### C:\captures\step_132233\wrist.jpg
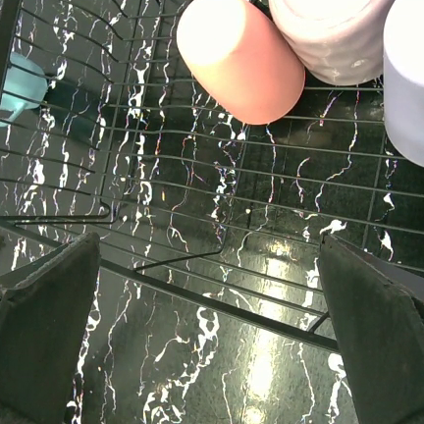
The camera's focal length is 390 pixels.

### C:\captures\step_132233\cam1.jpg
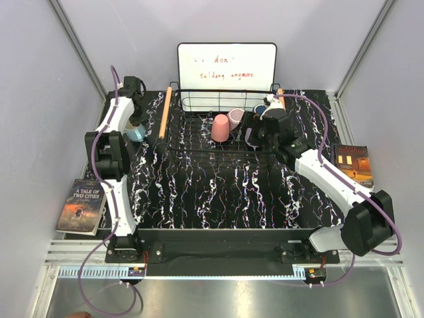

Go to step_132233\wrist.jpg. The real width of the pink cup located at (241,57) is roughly 64 millimeters.
